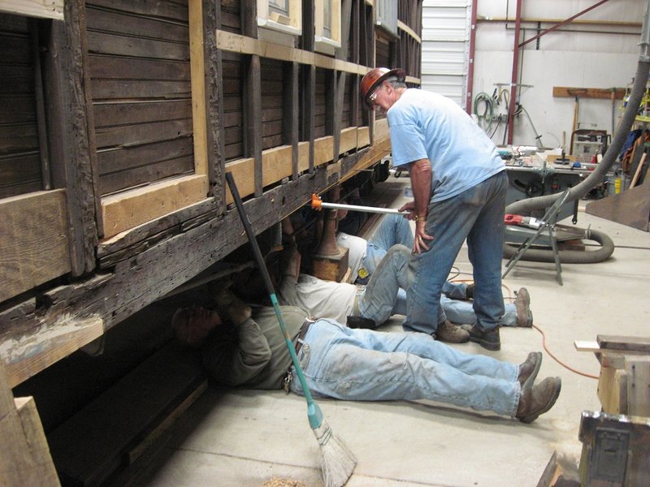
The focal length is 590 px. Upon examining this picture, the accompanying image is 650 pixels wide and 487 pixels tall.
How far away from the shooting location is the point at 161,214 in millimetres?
2357

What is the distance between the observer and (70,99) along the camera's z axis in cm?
175

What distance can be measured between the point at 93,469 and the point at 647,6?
724cm

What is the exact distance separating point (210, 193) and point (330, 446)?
4.36ft

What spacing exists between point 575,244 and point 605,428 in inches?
218

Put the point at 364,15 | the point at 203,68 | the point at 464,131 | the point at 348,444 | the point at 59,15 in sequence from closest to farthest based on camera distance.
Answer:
1. the point at 59,15
2. the point at 203,68
3. the point at 348,444
4. the point at 464,131
5. the point at 364,15

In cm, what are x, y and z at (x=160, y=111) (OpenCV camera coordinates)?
(-67, -54, 239)

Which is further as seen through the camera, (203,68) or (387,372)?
(387,372)

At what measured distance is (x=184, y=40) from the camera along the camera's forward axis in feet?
8.38

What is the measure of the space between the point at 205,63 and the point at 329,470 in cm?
192

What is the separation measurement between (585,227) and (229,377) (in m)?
6.59

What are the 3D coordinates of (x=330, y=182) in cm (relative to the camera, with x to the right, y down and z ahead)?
(4, -51, 492)

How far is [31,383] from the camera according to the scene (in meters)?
2.87

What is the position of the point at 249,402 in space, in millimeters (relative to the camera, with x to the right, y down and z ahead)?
(-451, 943, 3500)

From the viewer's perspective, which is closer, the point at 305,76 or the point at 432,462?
the point at 432,462

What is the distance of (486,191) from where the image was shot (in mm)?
3928

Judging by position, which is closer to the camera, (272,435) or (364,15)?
(272,435)

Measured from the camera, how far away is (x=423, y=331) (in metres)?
4.15

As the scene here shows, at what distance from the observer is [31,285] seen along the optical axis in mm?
1662

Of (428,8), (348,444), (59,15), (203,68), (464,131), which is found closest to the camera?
(59,15)

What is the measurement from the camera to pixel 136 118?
2.24 meters

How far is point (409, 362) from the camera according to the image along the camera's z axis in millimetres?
3287

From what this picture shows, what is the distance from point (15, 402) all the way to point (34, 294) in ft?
1.74
